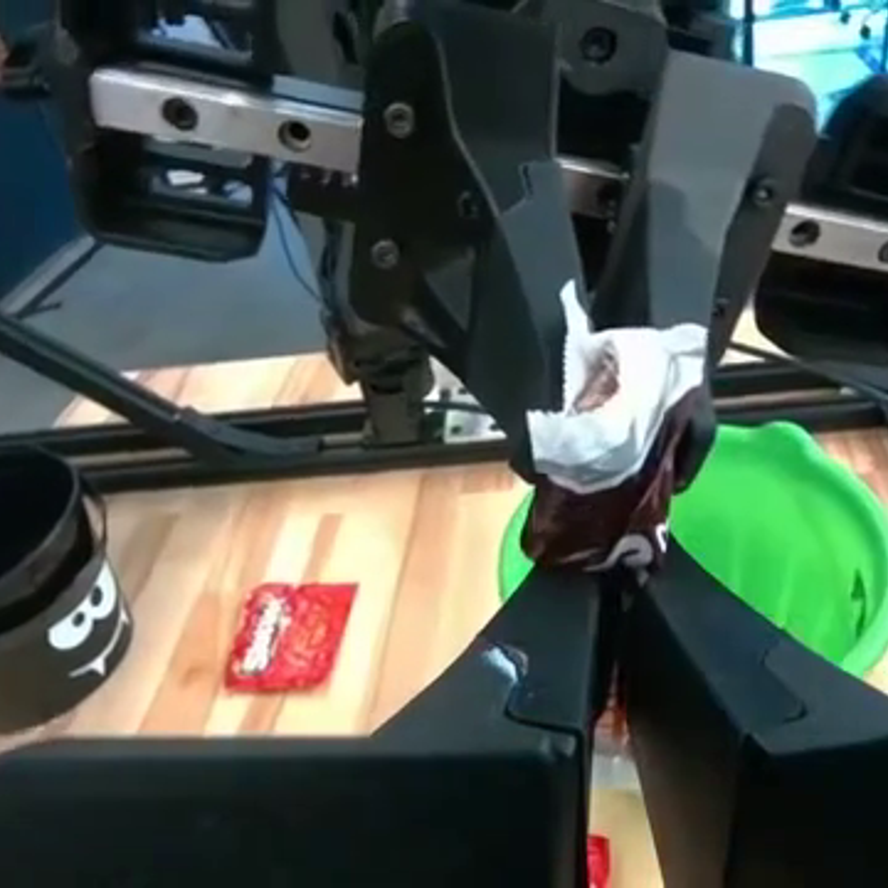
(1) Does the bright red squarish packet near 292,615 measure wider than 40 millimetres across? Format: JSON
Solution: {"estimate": true}
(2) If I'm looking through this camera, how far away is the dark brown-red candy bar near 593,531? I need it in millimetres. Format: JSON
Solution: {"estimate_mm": 92}
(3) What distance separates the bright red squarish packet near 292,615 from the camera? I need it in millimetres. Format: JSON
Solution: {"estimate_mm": 514}
